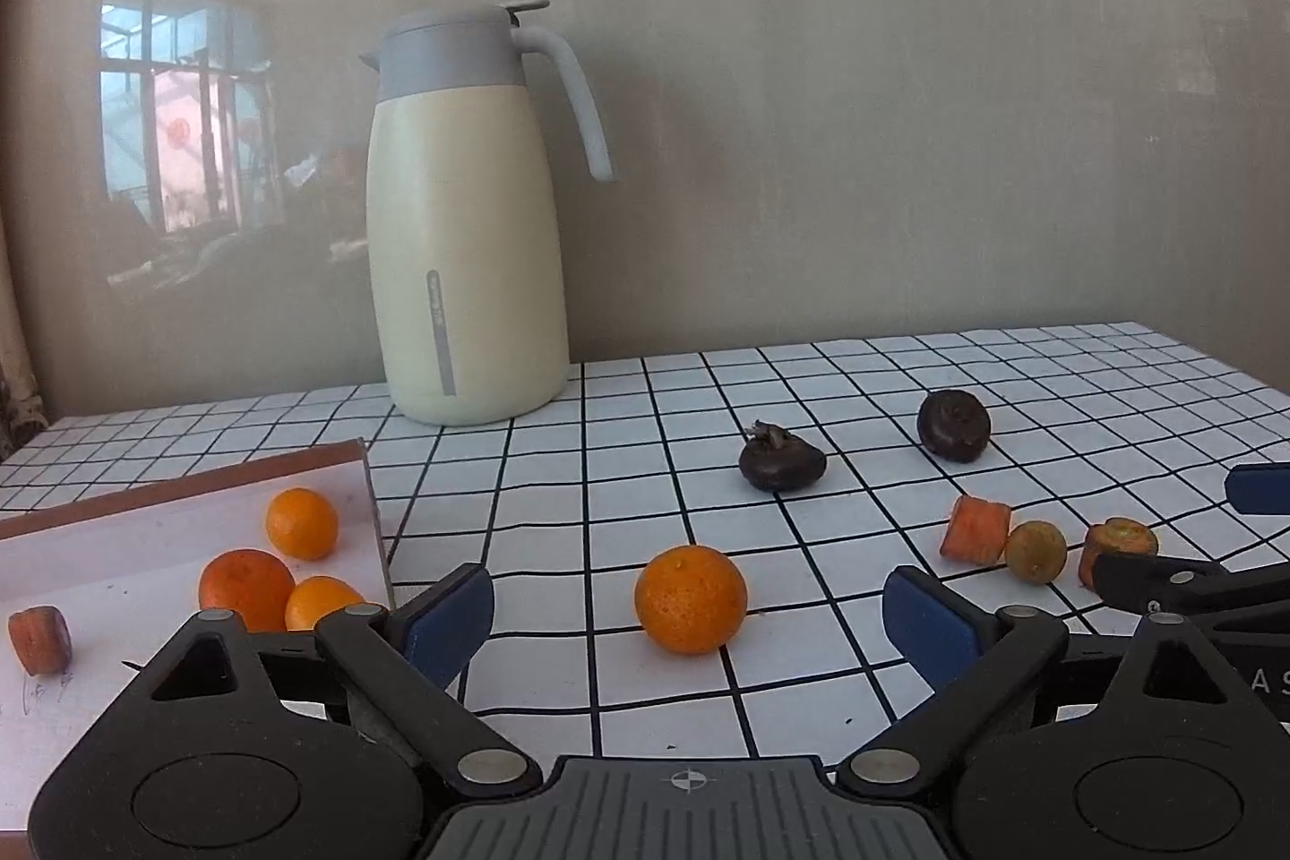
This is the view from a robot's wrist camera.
Question: Give your best guess for how wide the mandarin at (692, 596) is. In inches, please. Leave out the unit.
Answer: 1.5

Question: Guess how far the tall cream thermos jug at (463, 244) is from the lens. In inches, please. Leave out the unit.
Answer: 15.1

Question: how far away is the mandarin at (692, 596) from the shallow brown-walled box at (134, 543)
In inches, please. Leave out the unit.
Answer: 11.1

